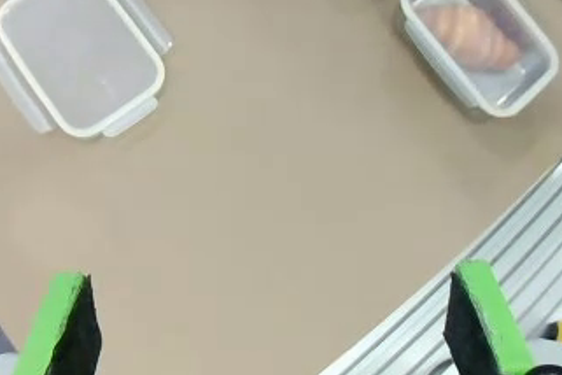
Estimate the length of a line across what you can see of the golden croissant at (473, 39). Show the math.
True size ≈ 10.9 cm
Endpoints: (439, 5), (503, 68)
Size in pixels = √((503 - 439)² + (68 - 5)²) = 90 px
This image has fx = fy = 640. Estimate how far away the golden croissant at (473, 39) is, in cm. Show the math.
Distance from the camera = focal length · true size / size in pixels = 640 · 10.9 / 90 = 77.5 cm
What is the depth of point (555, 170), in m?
0.877
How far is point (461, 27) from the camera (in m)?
0.743
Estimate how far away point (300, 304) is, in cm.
63.1
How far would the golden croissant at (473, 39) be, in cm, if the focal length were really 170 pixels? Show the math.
Distance from the camera = focal length · true size / size in pixels = 170 · 10.9 / 90 = 20.6 cm
